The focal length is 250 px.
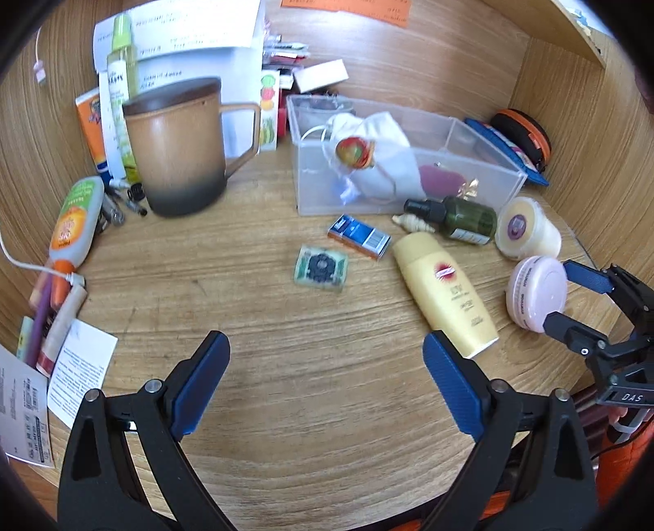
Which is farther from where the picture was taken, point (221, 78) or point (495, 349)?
point (221, 78)

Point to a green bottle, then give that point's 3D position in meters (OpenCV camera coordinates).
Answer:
(462,219), at (0.123, -0.041, 0.203)

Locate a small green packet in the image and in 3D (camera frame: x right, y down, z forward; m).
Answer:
(323, 268), at (-0.002, 0.003, 0.170)

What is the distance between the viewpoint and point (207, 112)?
152mm

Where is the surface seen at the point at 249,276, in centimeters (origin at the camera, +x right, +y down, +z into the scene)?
(-5.5, 0.9, 17.2)

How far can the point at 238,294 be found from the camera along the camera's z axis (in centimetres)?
16.2

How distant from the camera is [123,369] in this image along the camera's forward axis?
11.1 cm

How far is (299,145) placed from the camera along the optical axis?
0.16m

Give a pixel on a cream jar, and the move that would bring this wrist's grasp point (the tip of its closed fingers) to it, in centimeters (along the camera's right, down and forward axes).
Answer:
(527, 233), offset (19.6, -6.5, 5.6)

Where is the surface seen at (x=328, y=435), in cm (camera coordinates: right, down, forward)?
(0.1, 9.2, 11.2)

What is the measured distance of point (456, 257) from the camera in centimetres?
21.3

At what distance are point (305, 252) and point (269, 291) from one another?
0.04 meters

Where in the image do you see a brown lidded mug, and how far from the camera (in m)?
[176, 147], 0.151 m

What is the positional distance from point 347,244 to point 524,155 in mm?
430

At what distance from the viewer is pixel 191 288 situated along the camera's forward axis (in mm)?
159

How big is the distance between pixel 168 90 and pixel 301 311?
19.7 cm

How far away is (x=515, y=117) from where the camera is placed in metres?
0.34

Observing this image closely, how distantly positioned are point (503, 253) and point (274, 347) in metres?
0.24

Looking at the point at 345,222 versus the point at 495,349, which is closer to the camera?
the point at 495,349

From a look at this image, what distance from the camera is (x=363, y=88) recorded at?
35.9 cm

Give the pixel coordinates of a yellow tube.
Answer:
(446,290)

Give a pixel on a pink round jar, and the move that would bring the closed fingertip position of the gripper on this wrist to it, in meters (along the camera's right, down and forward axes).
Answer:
[536, 292], offset (0.155, -0.014, 0.006)

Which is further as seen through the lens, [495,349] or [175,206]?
[175,206]
